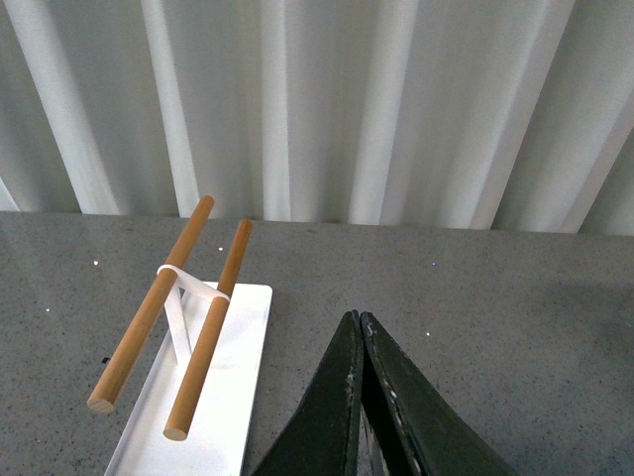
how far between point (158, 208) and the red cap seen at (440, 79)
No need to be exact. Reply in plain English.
I don't see a red cap.
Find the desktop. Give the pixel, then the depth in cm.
(496, 318), 49 cm
